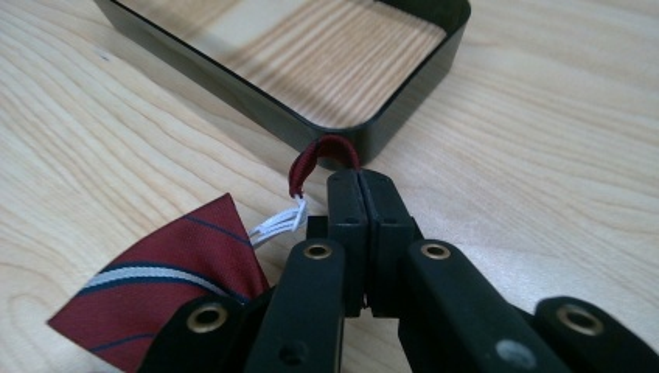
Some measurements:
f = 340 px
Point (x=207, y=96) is 0.0 cm above the work surface.
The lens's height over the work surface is 12.9 cm.
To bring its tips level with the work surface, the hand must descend 2.6 cm.
